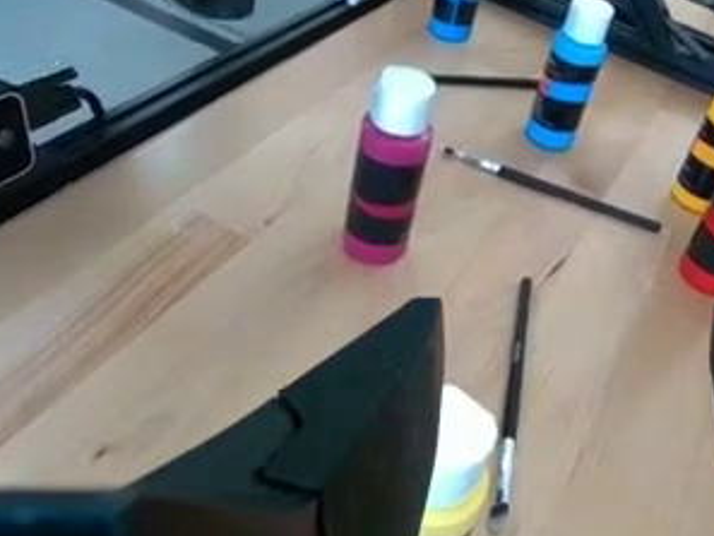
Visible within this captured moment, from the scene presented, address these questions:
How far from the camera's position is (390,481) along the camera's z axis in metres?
0.082

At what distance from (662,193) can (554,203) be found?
0.270ft

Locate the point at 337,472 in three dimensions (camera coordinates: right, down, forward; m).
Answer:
(-0.001, 0.016, 0.066)

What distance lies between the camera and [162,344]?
0.356 m

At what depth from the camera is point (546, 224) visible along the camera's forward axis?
44.6 centimetres

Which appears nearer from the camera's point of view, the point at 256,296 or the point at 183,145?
the point at 256,296

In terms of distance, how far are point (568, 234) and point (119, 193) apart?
24.1cm

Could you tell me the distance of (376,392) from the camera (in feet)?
0.257

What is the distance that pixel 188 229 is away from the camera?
1.343ft

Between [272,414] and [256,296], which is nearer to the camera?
[272,414]

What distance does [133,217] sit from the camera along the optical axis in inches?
16.17

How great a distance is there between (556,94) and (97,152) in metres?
0.266

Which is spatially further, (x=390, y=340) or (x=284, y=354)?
(x=284, y=354)

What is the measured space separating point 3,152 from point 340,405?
1.165 ft

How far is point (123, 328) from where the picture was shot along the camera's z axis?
361 mm

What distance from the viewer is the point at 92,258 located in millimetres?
389

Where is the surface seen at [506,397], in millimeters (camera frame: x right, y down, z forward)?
(68, 59, 354)
